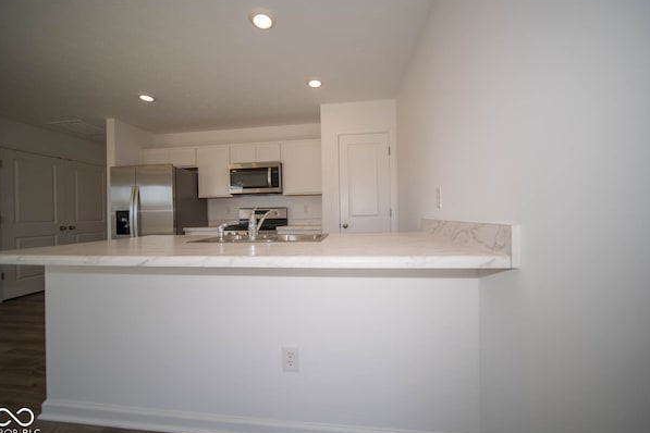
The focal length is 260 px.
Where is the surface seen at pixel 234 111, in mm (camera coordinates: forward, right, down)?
(3155, -1114, -1294)

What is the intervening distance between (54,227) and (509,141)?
543 centimetres

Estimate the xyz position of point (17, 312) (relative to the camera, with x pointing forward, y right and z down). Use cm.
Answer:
(291, -354, 111)

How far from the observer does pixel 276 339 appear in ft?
4.03

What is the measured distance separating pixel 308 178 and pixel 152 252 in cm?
259

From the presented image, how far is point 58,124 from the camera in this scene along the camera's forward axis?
136 inches

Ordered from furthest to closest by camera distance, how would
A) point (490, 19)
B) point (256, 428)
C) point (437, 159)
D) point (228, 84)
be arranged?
point (228, 84)
point (437, 159)
point (256, 428)
point (490, 19)

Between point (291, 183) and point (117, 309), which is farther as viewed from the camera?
point (291, 183)

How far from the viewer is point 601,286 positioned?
0.60 m

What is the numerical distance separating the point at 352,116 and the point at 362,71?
0.72 metres

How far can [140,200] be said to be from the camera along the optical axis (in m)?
3.18

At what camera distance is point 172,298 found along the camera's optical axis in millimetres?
1289

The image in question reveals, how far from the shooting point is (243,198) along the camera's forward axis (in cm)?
388

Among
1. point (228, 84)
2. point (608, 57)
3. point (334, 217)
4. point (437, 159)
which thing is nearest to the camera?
point (608, 57)

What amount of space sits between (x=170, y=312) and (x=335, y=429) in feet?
3.21

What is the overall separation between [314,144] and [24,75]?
2.82m

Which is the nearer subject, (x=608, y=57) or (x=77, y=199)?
(x=608, y=57)

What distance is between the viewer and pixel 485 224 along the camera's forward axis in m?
0.95

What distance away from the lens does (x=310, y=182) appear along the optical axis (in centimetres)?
346

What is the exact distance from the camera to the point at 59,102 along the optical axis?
2.81 metres

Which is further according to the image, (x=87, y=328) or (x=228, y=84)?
(x=228, y=84)

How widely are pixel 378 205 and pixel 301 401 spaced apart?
2193 mm

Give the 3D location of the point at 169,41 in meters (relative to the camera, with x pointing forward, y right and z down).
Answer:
(1.86, -1.14, -1.28)
